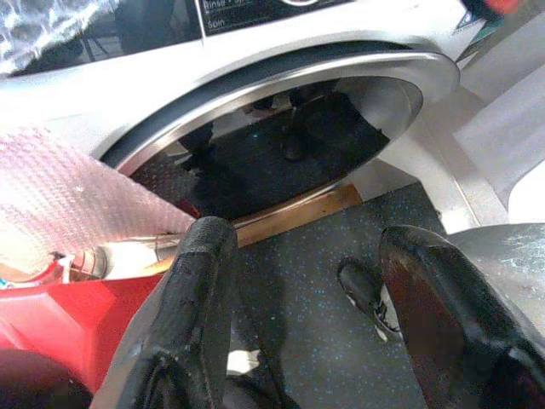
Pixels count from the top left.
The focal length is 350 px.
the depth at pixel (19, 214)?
That's 30.4 centimetres.
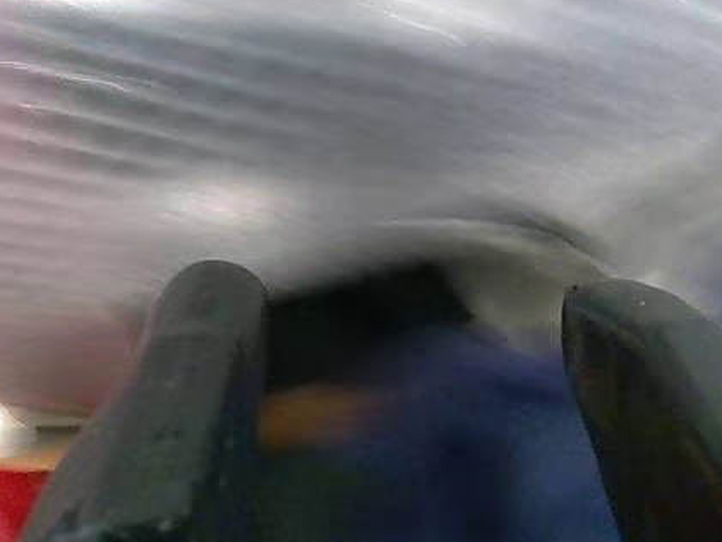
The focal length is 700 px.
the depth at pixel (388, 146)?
That's 17.5 centimetres.
